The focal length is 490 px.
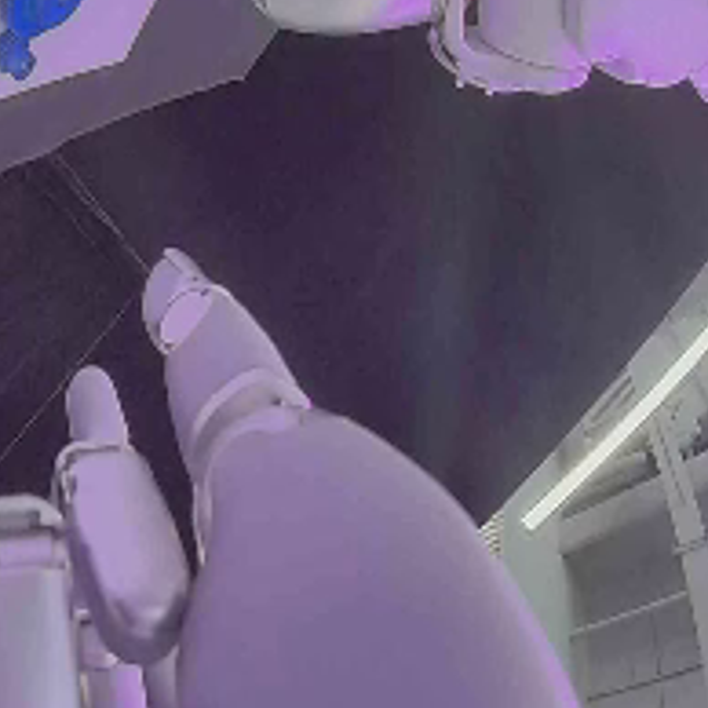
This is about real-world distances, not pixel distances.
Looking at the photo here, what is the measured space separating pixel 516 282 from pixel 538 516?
5.165ft

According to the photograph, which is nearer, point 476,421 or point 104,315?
point 104,315

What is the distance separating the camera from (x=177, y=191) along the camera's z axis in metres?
0.982

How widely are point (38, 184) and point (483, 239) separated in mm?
954

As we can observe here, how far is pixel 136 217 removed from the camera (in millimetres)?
988

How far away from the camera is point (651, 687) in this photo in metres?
2.391

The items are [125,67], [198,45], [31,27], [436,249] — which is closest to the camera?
[31,27]

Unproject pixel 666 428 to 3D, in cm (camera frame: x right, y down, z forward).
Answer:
(192.0, 28.1, 274.9)

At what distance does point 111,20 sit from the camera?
0.321m

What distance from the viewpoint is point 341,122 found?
3.205 feet

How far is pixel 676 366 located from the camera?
7.418ft

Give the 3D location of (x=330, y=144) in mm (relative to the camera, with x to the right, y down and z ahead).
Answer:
(-39, -344, 992)

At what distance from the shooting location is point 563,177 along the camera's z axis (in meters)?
1.083

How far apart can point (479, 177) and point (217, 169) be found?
21.78 inches

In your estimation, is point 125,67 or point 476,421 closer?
point 125,67

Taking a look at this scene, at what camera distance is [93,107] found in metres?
0.403

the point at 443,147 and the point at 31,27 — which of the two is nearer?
the point at 31,27

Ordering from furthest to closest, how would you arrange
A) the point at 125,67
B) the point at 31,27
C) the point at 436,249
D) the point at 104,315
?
the point at 436,249 → the point at 104,315 → the point at 125,67 → the point at 31,27

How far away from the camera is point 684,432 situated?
2812 mm

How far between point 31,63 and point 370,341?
38.87 inches

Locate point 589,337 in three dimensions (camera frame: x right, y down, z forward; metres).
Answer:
(0.621, -0.051, 1.255)

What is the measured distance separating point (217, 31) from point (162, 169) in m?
0.486

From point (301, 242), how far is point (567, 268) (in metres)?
0.639
